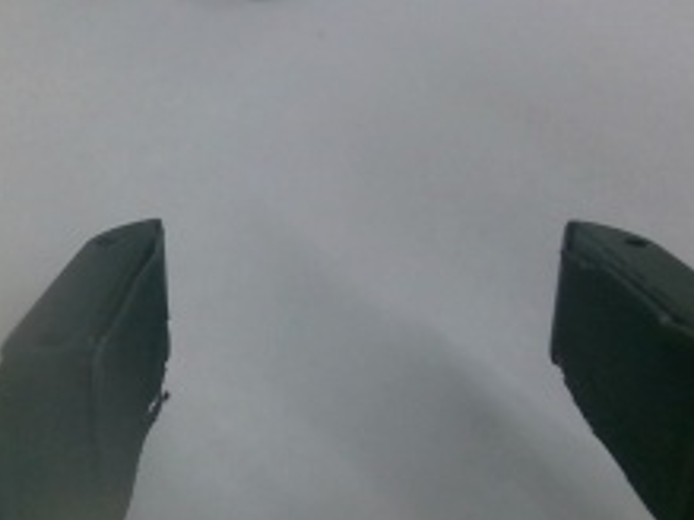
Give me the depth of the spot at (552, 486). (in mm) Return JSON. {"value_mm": 126}
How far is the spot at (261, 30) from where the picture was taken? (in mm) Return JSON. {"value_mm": 176}
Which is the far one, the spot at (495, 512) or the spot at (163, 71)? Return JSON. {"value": "spot at (163, 71)"}
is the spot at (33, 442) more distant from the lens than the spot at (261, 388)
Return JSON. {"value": false}
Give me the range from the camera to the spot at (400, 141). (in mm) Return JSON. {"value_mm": 160}
